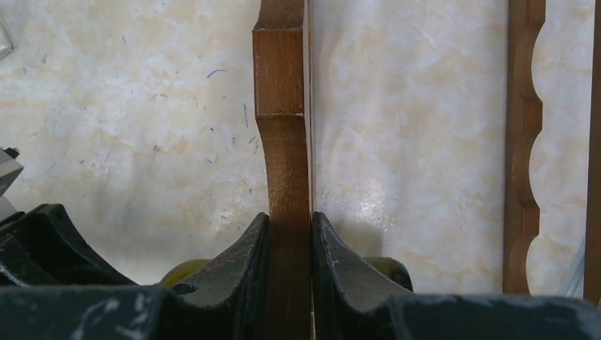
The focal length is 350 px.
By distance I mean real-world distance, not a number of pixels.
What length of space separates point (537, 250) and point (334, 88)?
271 mm

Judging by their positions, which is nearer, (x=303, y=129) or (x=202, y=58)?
(x=303, y=129)

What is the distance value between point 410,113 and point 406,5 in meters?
0.108

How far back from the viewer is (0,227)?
0.267 meters

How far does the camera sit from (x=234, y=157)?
37.3cm

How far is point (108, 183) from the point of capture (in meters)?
0.383

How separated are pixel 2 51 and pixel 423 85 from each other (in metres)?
0.448

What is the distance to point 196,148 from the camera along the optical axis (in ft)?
1.228

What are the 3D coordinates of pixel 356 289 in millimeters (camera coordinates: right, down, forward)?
(12, 25, 73)

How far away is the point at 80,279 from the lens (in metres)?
0.298

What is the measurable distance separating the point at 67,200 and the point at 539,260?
0.512m

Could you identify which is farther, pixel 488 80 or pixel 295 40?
pixel 488 80

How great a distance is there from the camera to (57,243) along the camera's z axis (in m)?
0.291

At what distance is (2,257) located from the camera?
242 millimetres

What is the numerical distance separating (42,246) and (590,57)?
1.756 feet

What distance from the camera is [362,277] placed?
82 mm

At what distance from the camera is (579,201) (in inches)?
14.03

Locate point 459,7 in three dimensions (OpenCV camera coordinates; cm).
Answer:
(16.0, -16.3, 35.0)

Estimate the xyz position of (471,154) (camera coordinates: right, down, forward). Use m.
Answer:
(0.175, -0.016, 0.359)

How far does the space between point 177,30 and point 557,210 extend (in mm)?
436
